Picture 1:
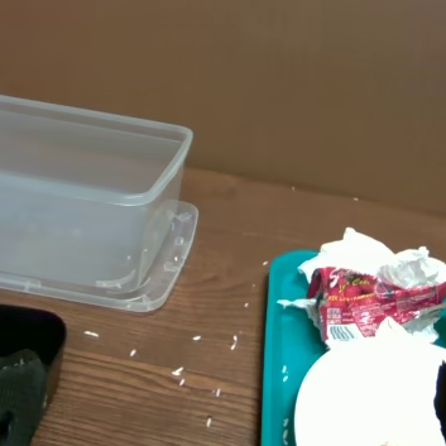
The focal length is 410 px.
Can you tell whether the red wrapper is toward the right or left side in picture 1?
Right.
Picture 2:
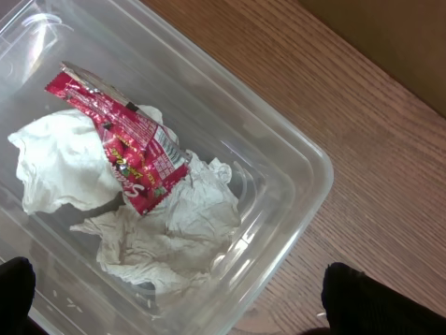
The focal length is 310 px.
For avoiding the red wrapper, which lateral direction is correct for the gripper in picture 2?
Right.
